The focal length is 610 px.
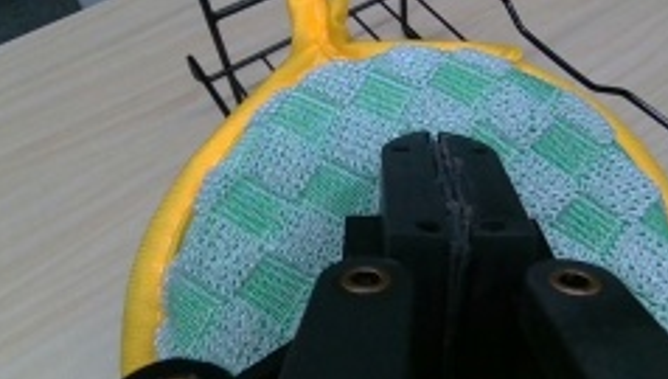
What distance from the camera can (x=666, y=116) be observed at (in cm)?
29.6

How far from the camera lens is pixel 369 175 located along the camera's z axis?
139mm

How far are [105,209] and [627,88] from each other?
0.27 meters

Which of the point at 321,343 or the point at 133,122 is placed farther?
the point at 133,122

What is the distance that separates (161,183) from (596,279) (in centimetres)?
26.8

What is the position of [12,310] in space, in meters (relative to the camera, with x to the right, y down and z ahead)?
(-0.141, 0.053, 0.283)

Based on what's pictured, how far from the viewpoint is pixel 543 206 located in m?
0.13

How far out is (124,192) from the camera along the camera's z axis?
0.31m

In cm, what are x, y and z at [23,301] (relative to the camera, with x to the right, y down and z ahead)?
(-13.7, 4.9, 28.5)

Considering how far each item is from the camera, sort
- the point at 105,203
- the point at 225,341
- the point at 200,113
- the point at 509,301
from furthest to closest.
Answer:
1. the point at 200,113
2. the point at 105,203
3. the point at 225,341
4. the point at 509,301

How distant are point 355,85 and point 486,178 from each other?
0.07 metres

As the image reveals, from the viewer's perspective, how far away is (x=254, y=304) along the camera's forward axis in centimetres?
12.1

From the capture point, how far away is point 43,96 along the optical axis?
0.36 metres

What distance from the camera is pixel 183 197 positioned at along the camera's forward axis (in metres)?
0.14

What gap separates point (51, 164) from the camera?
328 millimetres

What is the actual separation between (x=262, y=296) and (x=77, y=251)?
0.20 meters

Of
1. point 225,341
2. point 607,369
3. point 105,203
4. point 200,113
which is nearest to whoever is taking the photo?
point 607,369

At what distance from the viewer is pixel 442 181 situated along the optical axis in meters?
0.10

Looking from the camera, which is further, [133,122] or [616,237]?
[133,122]

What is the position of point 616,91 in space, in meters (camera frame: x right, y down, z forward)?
(0.148, -0.052, 0.307)

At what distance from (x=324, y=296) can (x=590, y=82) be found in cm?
28.6

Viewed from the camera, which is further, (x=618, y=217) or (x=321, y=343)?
(x=618, y=217)

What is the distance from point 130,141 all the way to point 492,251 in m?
0.28
